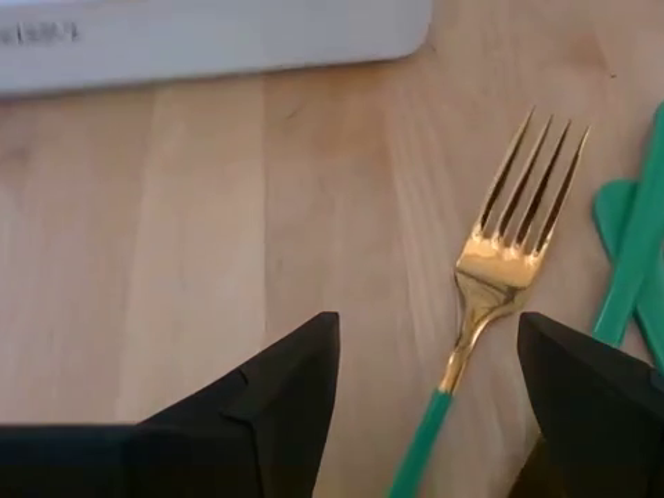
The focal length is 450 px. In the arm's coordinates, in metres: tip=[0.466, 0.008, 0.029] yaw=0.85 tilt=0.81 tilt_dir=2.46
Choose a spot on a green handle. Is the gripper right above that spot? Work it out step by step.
Green handle: at (423, 440)
Spot straight below the gripper: (434, 362)
Offset right in the image ≈ -0.004 m
Offset up in the image ≈ -0.022 m
Image right, in the arm's axes = (cos(yaw), sin(yaw)) = (cos(0.85), sin(0.85)) = (0.660, 0.751)
Image up, in the arm's axes = (-sin(yaw), cos(yaw)) = (-0.751, 0.660)
Move = offset right × image right + offset up × image up = -0.004 × (0.660, 0.751) + (-0.022) × (-0.751, 0.660) = (0.014, -0.018) m
Goal = tip + move = (0.466, 0.008) + (0.014, -0.018) = (0.480, -0.010) m
Distance to move = √(0.014² + (-0.018)²) = 0.023 m
Lined up (within 0.02 m)? 0.023 ≥ 0.02, so no
